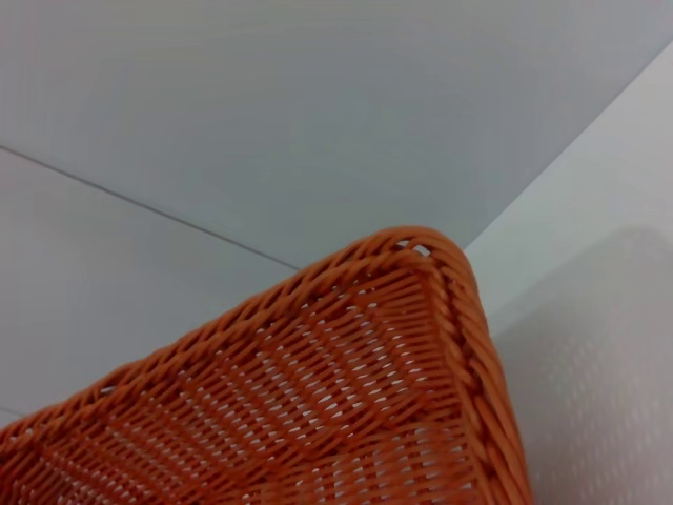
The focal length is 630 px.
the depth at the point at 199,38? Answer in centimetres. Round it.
approx. 34 centimetres
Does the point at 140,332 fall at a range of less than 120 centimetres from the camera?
yes
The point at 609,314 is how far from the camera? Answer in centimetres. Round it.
approx. 28 centimetres
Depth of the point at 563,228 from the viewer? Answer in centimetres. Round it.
approx. 34 centimetres
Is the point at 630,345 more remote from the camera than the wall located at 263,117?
no
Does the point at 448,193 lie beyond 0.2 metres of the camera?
yes
